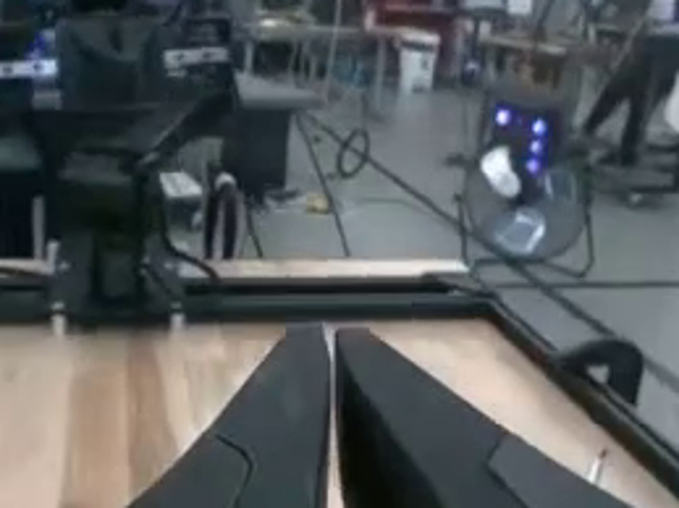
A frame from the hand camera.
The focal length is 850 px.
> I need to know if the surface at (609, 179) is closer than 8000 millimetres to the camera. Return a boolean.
True
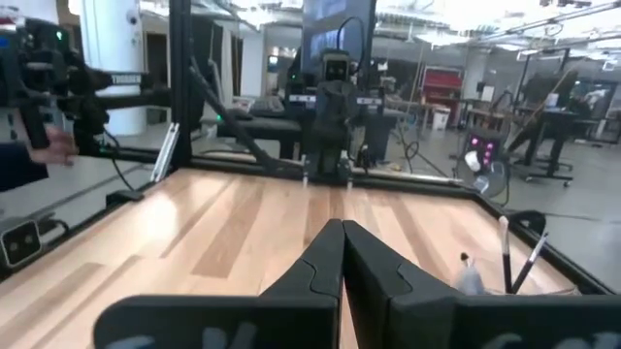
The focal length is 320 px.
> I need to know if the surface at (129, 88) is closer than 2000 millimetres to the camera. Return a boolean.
True
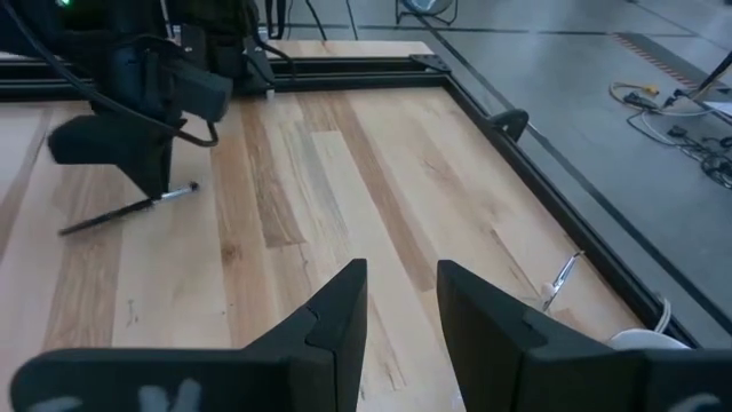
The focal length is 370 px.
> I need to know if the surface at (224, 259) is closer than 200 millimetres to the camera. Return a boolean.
False
